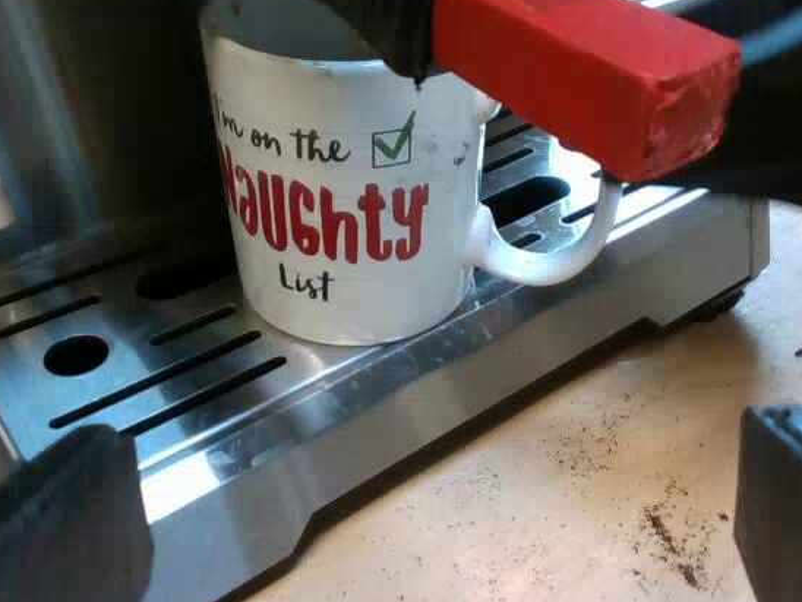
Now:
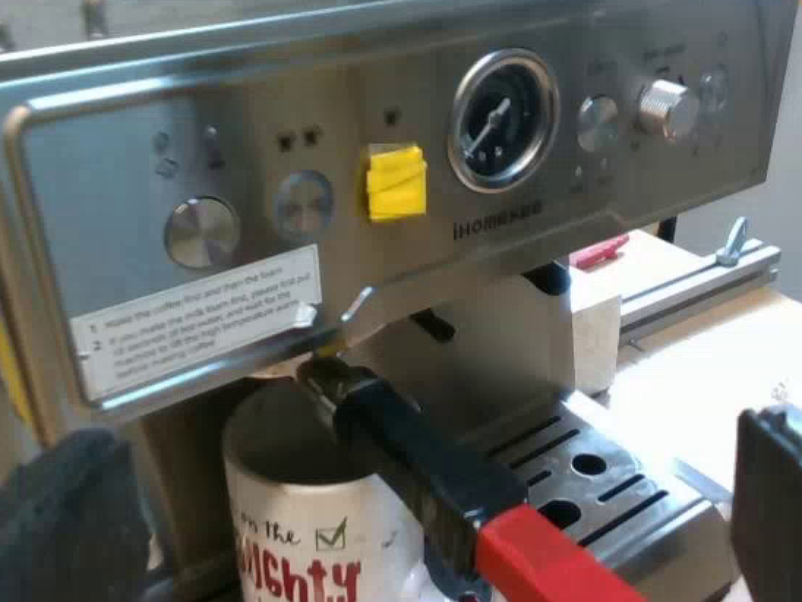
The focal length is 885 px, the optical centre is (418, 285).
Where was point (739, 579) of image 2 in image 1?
[758, 275]
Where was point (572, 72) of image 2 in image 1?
out of view
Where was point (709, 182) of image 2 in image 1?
out of view
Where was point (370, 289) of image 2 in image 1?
out of view
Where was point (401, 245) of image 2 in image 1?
out of view
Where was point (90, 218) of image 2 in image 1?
out of view
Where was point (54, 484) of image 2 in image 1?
on the gripper
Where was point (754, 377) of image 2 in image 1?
hidden
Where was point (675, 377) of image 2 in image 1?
hidden
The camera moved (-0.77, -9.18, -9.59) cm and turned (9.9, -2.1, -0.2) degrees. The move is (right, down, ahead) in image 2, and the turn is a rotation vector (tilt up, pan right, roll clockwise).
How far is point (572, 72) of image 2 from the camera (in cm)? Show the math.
Same point in image 1: out of view, so can't triangulate
Estimated depth ~ 29.4 cm
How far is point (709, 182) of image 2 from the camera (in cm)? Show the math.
Same point in image 1: out of view, so can't triangulate
Estimated depth ~ 37.0 cm
